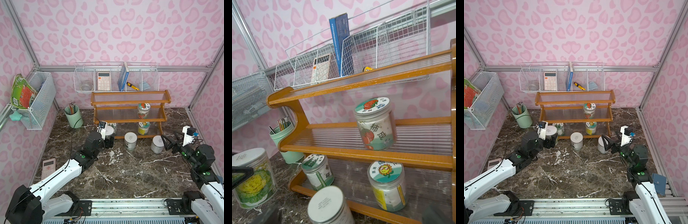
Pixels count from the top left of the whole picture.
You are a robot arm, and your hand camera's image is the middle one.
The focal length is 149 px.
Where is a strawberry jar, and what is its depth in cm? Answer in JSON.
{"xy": [376, 125], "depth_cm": 30.1}
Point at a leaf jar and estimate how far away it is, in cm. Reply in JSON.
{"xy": [318, 172], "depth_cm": 45.4}
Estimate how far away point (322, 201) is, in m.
0.336
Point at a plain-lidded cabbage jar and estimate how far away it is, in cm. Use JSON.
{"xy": [256, 183], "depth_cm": 31.3}
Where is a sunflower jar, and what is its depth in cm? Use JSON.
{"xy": [388, 185], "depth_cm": 31.9}
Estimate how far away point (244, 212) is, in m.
0.538
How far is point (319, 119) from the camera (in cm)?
84.3
